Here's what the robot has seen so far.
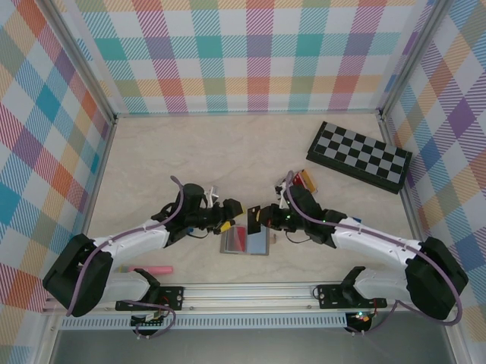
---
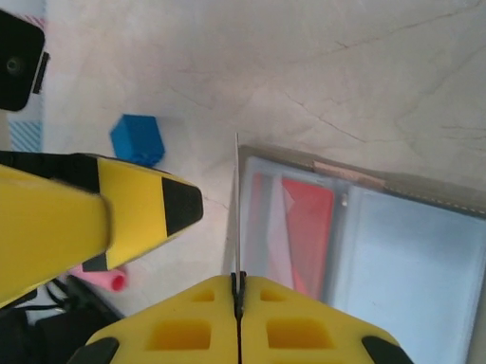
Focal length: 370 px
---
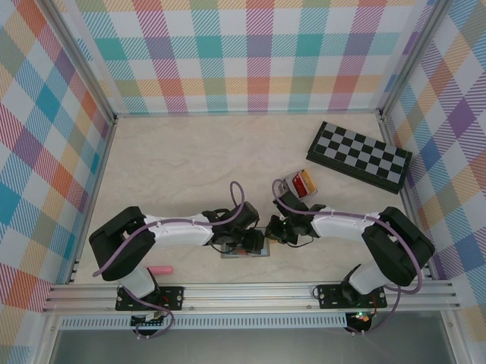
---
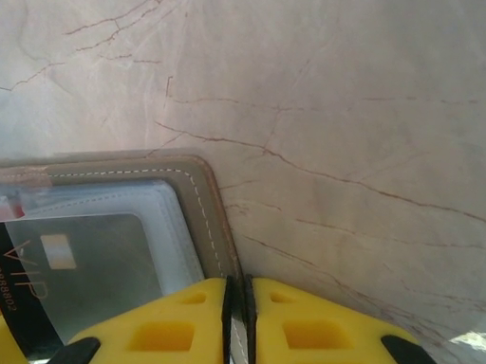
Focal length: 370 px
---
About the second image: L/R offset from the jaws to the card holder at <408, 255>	right: 7.6 cm
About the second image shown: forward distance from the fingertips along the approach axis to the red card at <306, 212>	10.4 cm
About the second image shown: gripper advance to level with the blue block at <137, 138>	21.8 cm
